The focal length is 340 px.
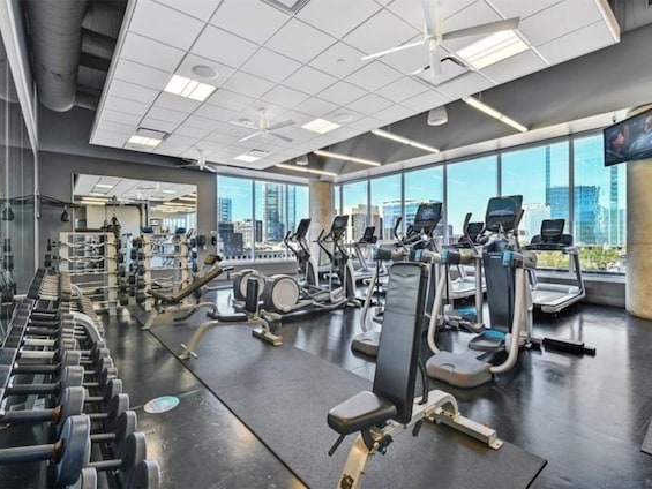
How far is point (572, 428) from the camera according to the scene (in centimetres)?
234

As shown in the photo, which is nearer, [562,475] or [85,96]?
[562,475]

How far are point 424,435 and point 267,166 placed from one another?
7.67 metres

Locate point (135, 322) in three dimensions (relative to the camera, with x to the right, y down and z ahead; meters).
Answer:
(-2.90, 1.18, 4.98)

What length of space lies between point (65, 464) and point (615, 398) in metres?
3.59

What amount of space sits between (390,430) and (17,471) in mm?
2047

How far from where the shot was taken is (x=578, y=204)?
675cm

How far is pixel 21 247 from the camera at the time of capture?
4.08 m

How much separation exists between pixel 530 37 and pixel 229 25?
3010 mm

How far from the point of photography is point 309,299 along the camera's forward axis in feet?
18.8

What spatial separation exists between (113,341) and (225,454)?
9.48 ft

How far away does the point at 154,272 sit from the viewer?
7746 mm

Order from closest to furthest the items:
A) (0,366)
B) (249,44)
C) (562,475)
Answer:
(0,366) < (562,475) < (249,44)

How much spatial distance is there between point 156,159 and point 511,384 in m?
8.15

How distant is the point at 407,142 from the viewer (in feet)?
25.0

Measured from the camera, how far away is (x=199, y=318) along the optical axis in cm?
522

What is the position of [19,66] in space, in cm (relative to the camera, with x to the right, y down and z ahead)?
(-322, -187, 338)

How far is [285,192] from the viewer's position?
11.0 metres

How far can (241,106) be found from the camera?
16.4 feet

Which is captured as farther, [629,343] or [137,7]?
[629,343]

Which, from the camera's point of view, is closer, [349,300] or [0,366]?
[0,366]

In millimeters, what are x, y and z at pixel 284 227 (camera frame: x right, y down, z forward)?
(-1378, -546, 10938)

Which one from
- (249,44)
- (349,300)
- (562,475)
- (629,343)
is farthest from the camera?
(349,300)
